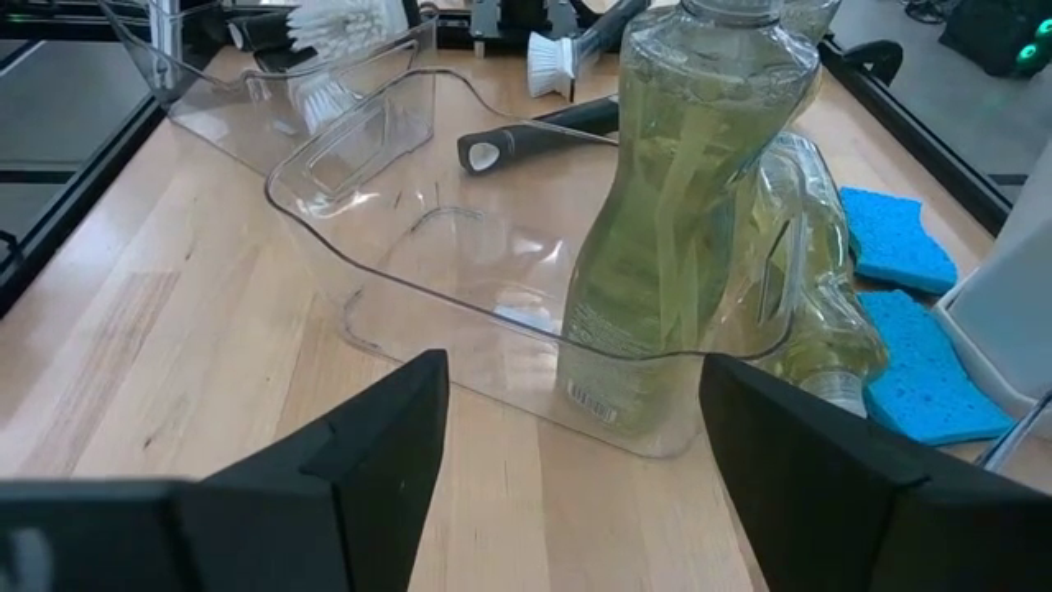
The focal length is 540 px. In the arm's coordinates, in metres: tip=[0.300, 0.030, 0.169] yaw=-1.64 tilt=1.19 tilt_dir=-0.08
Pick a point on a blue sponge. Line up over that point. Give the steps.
Blue sponge: pixel (926, 402)
Going straight down, the gripper lands: below the picture
Gap right in the picture ≈ 0.221 m
Gap up in the picture ≈ 0.115 m
Picture right, in the arm's axes = (cos(yaw), sin(yaw)) = (cos(-1.64), sin(-1.64)) = (-0.069, -0.998)
Picture up, in the arm's axes = (-sin(yaw), cos(yaw)) = (0.998, -0.069)
Move = gap right × picture right + gap up × picture up = 0.221 × (-0.069, -0.998) + 0.115 × (0.998, -0.069) = (0.100, -0.228) m
New position = tip + move = (0.300, 0.030) + (0.100, -0.228) = (0.400, -0.198) m
Distance to move = √(0.100² + (-0.228)²) = 0.249 m
Lined up before the move (within 0.02 m)? 0.249 ≥ 0.02, so no
